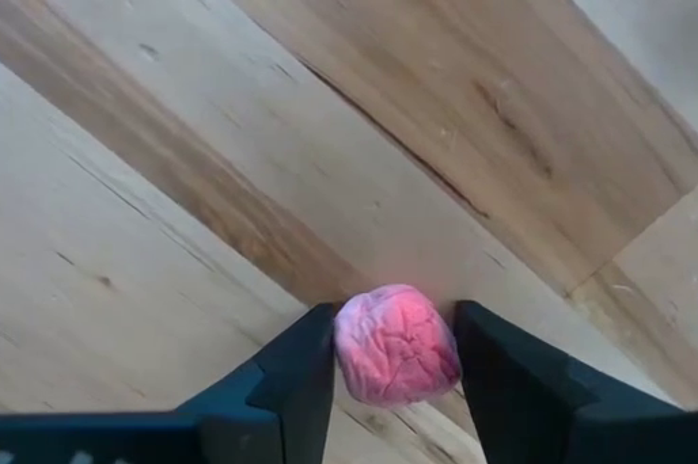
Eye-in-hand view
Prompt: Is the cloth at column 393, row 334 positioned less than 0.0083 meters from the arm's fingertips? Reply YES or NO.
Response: NO

